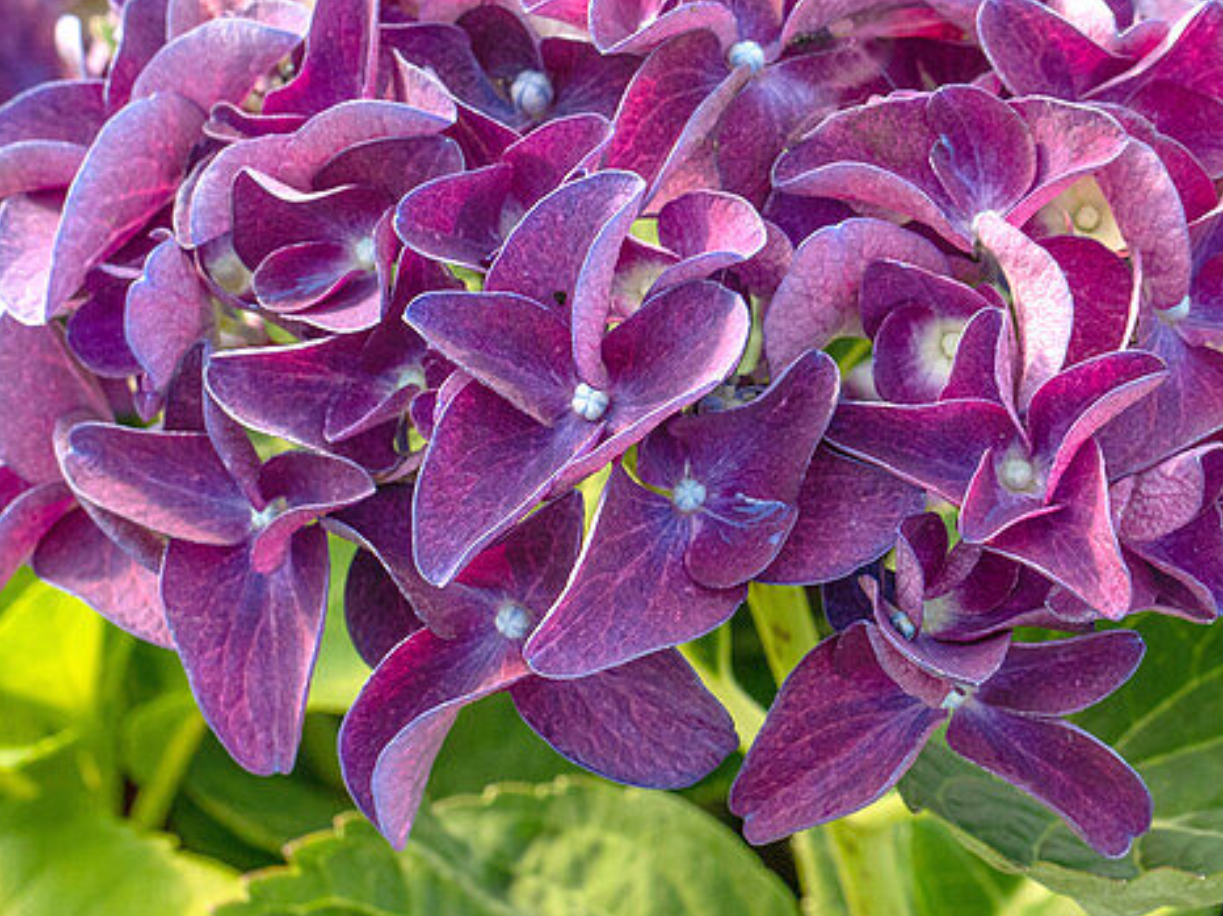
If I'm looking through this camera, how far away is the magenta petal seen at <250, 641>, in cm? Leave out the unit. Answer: 38
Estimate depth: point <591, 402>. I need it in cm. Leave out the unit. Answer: 36
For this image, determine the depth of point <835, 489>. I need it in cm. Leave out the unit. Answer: 37
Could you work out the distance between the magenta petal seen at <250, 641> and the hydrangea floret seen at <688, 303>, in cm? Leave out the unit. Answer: 6
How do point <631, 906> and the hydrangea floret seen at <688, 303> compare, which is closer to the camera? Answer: hydrangea floret seen at <688, 303>
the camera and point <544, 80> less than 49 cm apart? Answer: yes
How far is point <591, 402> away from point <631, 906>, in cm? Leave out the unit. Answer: 12
